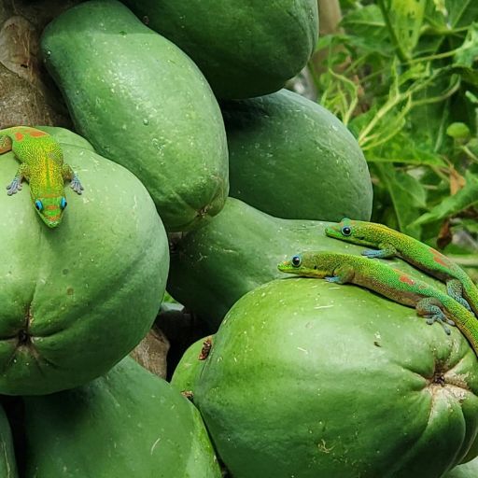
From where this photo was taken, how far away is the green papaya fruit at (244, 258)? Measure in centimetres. 63.1 cm.
